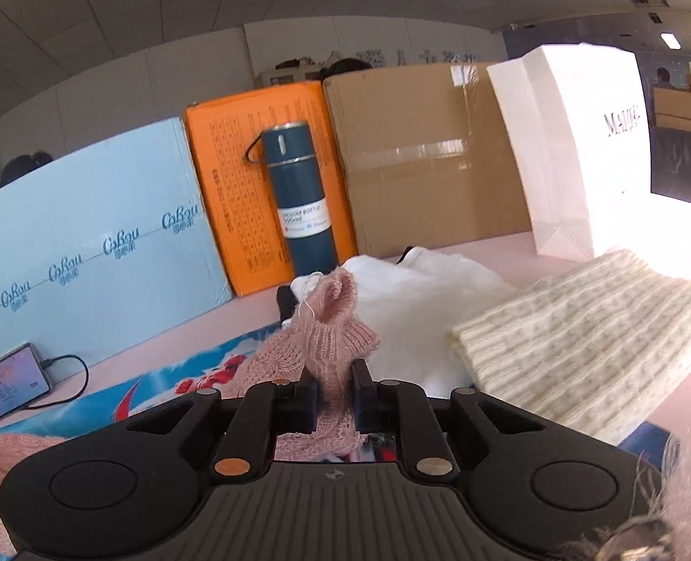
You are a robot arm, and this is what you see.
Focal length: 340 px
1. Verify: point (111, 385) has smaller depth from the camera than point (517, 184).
Yes.
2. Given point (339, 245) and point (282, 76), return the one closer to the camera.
Point (339, 245) is the nearer one.
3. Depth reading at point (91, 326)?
Maybe 358 millimetres.
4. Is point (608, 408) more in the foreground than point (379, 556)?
No.
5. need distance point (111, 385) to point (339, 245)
Somewhere around 363 millimetres.
